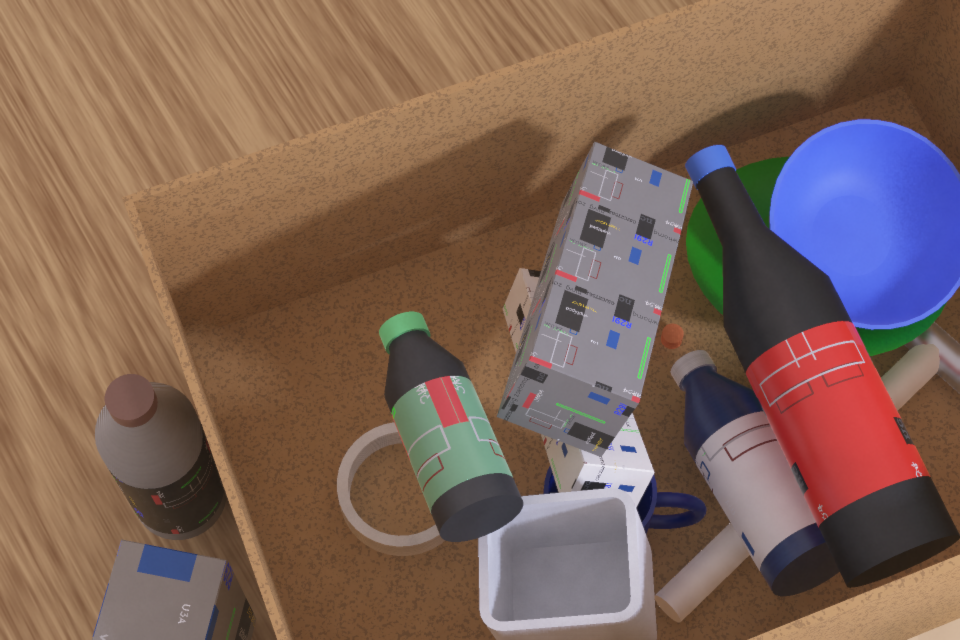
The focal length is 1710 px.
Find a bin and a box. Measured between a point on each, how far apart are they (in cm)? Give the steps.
Bin: at (569, 570), depth ≈ 110.2 cm
Box: at (597, 302), depth ≈ 103.8 cm
Difference in the image plane ≈ 17.2 cm
Depth difference = 110.2 − 103.8 = 6.4 cm
Straight-line distance = √(difference in the image plane² + depth difference²) = √(17.2² + 6.4²) = 18.4 cm
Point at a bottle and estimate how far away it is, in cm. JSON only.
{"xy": [160, 457], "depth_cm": 107.2}
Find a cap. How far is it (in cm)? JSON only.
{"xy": [672, 336], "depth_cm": 125.1}
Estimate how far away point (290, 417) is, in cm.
123.8
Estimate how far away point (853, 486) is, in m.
1.04
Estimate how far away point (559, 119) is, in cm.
118.2
